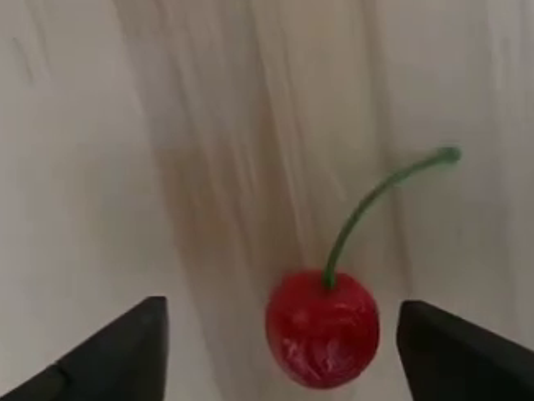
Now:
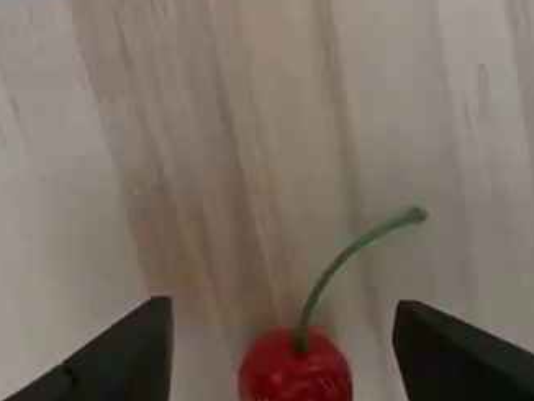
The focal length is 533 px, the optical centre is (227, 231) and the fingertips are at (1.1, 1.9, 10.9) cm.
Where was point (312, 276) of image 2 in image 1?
[339, 217]
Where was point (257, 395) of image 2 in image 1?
[284, 333]
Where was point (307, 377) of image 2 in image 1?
[334, 315]
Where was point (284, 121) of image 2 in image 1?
[314, 51]
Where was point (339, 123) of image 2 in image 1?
[372, 53]
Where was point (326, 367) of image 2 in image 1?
[354, 305]
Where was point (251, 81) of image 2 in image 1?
[281, 7]
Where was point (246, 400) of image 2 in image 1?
[273, 337]
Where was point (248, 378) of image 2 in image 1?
[274, 317]
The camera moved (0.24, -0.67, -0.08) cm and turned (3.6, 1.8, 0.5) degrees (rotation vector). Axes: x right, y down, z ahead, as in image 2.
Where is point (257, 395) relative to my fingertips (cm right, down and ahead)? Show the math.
Match in image 1: (284, 333)
Lens distortion: small
Without the rotation = (284, 333) rotated by (-3.6, -1.8, -0.5) degrees = (269, 367)
Shift in y = 367 - 395 = -28 px
Pixels from centre = 367 - 231 = 136 px
Depth = (focal length * move down - pixels from centre * move ahead) / shift = (533 * (-0.67) - 136 * (-0.08)) / (-28) = (-357.11 - (-10.88)) / (-28) = -346.23 / (-28) = 12.4 cm
Right of the camera = (x - centre x) * depth / focal length = (257 - 227) * 12.4 / 533 = 0.7 cm
Down from the camera = (y - centre y) * depth / focal length = (395 - 231) * 12.4 / 533 = 3.8 cm
From the fingertips = (right, down, depth) - fingertips = (0.7, 3.8, 12.4) - (1.1, 1.9, 10.9) = (-0.4, 1.9, 1.5) cm
Is that point where the fingertips would close? no
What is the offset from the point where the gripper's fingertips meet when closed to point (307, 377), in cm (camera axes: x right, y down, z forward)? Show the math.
Match in image 1: (334, 315)
Lens distortion: small
Without the rotation = (334, 315) rotated by (-3.6, -1.8, -0.5) degrees = (319, 348)
Shift in y = 348 - 377 = -29 px
Pixels from centre = 348 - 231 = 117 px
Depth = (focal length * move down - pixels from centre * move ahead) / shift = (533 * (-0.67) - 117 * (-0.08)) / (-29) = (-357.11 - (-9.36)) / (-29) = -347.75 / (-29) = 12.0 cm
Right of the camera = (x - centre x) * depth / focal length = (307 - 227) * 12.0 / 533 = 1.8 cm
Down from the camera = (y - centre y) * depth / focal length = (377 - 231) * 12.0 / 533 = 3.3 cm
From the fingertips = (right, down, depth) - fingertips = (1.8, 3.3, 12.0) - (1.1, 1.9, 10.9) = (0.7, 1.4, 1.1) cm
Is that point where the fingertips would close? maybe
